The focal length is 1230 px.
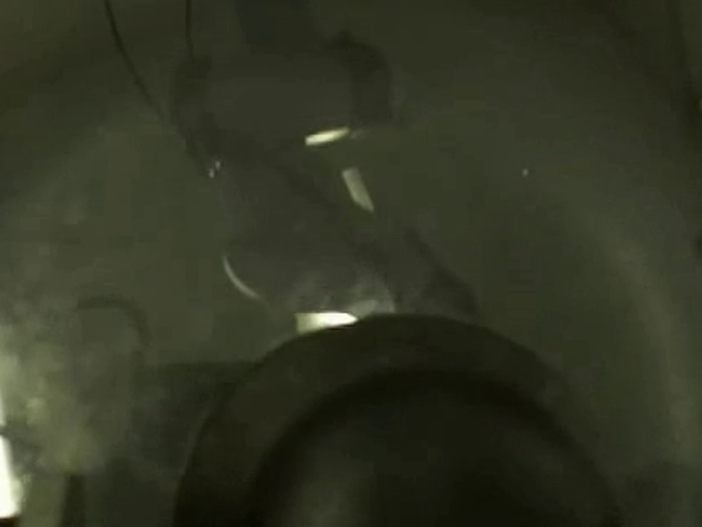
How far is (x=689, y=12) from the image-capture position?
0.252m

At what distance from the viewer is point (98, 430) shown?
0.282m

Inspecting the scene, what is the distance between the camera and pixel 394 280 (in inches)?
11.54

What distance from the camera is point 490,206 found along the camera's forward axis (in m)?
0.292

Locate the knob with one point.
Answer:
(440,516)

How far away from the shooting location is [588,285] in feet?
0.948

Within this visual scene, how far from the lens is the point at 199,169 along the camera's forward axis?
11.32 inches

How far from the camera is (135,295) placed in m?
0.285
